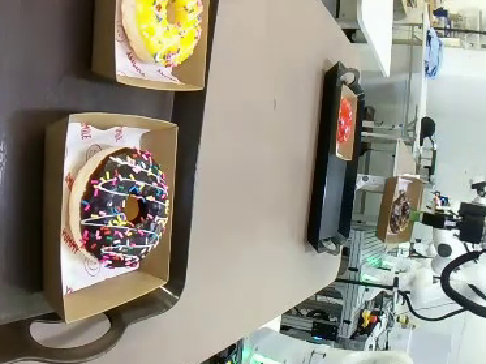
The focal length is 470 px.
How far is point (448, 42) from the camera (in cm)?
441.0
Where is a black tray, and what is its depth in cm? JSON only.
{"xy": [9, 68], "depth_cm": 26.8}
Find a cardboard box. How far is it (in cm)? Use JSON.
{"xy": [102, 296], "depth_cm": 35.4}
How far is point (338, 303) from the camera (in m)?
2.774
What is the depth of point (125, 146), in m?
0.344
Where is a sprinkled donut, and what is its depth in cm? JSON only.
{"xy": [116, 174], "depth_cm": 33.0}
